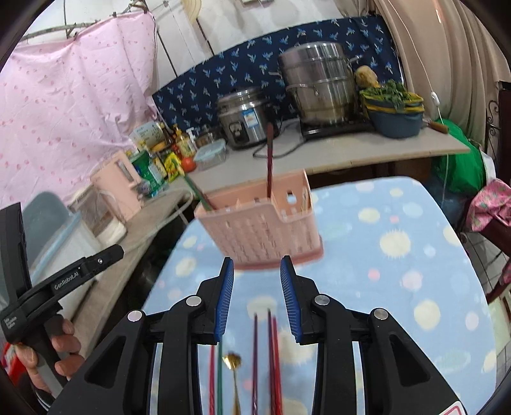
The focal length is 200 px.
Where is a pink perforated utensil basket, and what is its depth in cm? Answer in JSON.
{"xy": [254, 229], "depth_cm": 30.5}
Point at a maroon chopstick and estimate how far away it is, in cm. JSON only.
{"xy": [254, 358], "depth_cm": 23.3}
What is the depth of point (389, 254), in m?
0.276
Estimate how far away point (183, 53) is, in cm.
86.9
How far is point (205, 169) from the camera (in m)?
0.835
